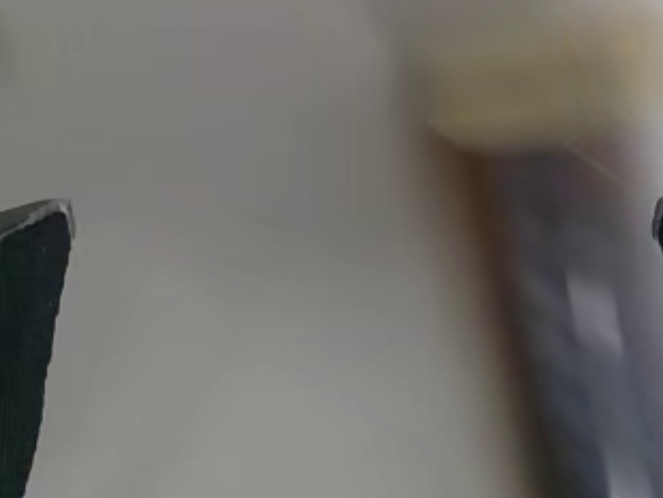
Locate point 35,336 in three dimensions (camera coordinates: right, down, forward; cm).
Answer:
(-3.1, 0.9, 8.8)

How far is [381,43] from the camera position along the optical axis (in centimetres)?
13.3

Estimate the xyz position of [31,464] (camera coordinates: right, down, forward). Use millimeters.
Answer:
(-30, 22, 86)

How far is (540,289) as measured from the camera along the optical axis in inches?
5.80

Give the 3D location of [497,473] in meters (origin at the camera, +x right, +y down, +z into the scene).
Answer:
(0.029, 0.040, 0.156)

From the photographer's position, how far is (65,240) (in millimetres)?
97

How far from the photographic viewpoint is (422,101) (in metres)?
0.137

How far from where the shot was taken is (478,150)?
14.1 centimetres

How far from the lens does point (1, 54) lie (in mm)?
113

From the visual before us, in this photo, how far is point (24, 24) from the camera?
113mm

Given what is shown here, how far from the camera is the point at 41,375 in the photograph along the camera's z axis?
3.53 inches

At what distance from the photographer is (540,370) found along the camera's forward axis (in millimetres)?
152
